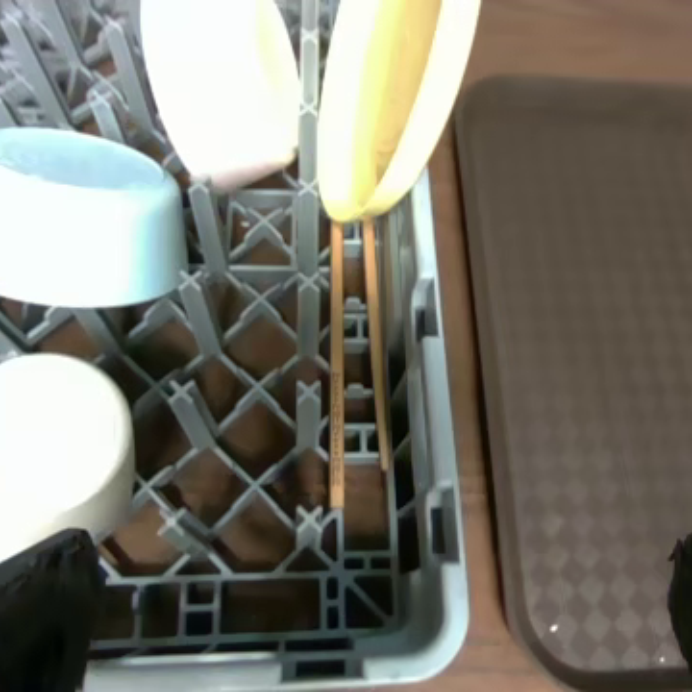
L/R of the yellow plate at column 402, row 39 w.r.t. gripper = Right.
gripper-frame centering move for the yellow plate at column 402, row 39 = 1.0 cm right, then 7.3 cm up.
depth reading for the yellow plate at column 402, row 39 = 27.4 cm.
